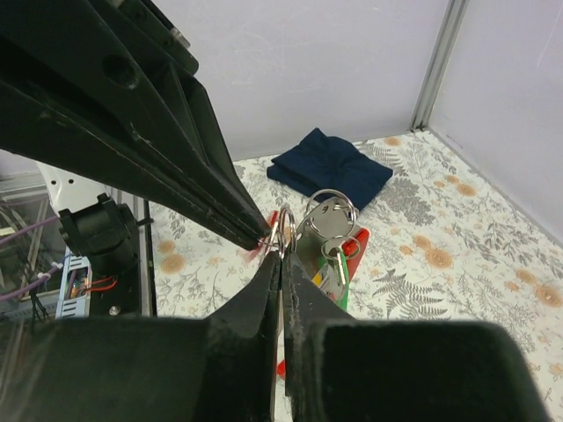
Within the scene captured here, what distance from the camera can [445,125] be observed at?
2.870ft

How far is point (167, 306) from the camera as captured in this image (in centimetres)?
51.1

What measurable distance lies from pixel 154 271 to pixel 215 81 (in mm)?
403

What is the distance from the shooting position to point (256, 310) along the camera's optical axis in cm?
8.3

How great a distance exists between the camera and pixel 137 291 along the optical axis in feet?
1.703

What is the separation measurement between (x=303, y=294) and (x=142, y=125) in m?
0.071

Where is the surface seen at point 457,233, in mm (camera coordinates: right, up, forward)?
(321, -34, 634)

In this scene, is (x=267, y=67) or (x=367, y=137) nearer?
(x=267, y=67)

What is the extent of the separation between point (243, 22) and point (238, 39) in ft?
0.101

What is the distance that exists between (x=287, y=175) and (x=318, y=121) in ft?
0.705

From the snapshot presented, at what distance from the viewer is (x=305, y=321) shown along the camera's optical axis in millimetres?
76

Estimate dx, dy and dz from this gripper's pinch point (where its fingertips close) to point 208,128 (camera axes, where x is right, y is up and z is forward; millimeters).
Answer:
(-34, 57, 6)

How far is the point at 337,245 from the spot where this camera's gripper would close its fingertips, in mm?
31

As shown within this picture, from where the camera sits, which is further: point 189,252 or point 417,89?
point 417,89

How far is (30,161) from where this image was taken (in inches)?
27.59

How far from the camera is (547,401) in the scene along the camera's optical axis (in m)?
0.432

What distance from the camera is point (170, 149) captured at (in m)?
0.113

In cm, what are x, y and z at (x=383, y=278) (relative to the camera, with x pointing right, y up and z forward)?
(16.1, -10.3, 55.9)

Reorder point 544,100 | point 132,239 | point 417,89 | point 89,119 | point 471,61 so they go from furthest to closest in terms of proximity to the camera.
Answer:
point 417,89, point 471,61, point 544,100, point 132,239, point 89,119

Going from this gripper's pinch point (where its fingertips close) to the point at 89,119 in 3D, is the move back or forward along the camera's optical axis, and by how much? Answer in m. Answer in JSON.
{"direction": "back", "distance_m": 0.048}

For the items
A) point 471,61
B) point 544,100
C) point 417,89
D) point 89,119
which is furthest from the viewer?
point 417,89

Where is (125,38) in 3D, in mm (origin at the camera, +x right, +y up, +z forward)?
(-53, 59, 114)

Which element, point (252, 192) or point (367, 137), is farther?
point (367, 137)

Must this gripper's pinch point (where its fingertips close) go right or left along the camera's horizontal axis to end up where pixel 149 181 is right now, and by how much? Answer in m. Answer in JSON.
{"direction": "left", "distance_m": 0.045}

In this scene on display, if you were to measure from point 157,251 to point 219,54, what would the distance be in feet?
1.313

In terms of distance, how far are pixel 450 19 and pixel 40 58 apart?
88.9 centimetres

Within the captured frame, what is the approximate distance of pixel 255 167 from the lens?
2.492 ft
